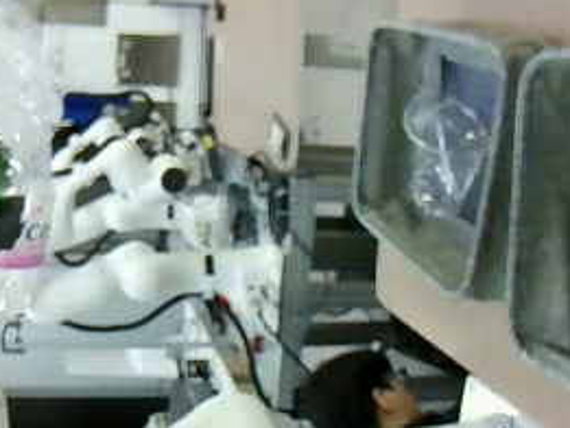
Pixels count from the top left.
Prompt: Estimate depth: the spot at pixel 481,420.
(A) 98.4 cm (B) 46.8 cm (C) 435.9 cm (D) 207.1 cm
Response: A

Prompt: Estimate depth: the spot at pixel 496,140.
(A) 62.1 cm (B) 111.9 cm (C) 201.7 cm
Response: A

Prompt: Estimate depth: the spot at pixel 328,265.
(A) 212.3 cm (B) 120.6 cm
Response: A

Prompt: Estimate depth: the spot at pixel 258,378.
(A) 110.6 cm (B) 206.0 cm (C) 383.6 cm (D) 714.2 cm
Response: B

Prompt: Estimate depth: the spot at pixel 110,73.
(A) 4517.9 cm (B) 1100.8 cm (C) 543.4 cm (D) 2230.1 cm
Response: C

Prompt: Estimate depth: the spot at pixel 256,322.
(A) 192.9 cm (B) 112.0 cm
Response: A

